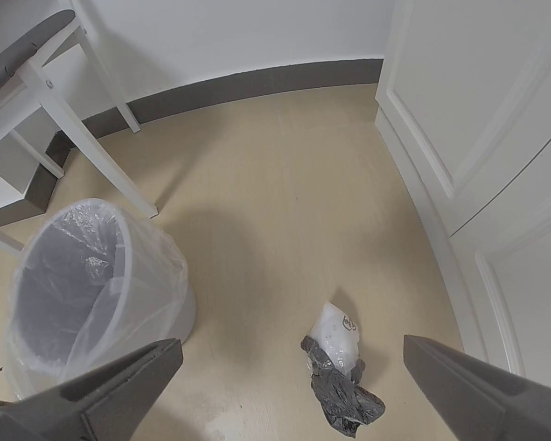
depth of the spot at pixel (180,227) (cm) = 54
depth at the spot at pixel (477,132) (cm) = 26
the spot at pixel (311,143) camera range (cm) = 61
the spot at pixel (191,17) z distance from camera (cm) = 49
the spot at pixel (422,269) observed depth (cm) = 43
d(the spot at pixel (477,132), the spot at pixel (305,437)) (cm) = 55
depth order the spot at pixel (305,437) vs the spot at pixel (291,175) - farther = spot at pixel (291,175)
